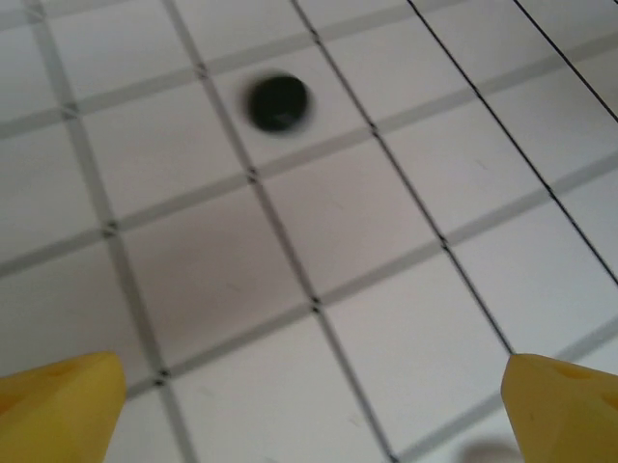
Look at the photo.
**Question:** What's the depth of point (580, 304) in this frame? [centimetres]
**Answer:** 25.7 centimetres

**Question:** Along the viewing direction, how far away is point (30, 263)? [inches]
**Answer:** 9.2 inches

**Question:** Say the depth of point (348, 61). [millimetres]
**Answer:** 312 millimetres

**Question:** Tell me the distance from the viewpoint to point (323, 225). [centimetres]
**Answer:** 26.0 centimetres

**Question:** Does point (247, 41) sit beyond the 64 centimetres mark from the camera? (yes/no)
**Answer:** no

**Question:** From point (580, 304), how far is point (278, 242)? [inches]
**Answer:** 8.2 inches

